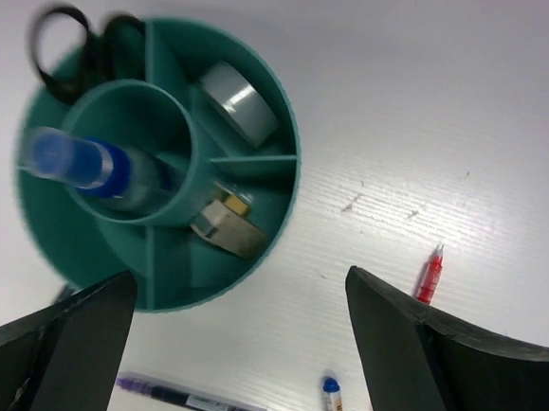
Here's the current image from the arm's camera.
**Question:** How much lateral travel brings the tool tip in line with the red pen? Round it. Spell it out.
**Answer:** right twelve centimetres

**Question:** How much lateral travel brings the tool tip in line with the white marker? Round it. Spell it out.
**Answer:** right six centimetres

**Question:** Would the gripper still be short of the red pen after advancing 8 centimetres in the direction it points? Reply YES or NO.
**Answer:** NO

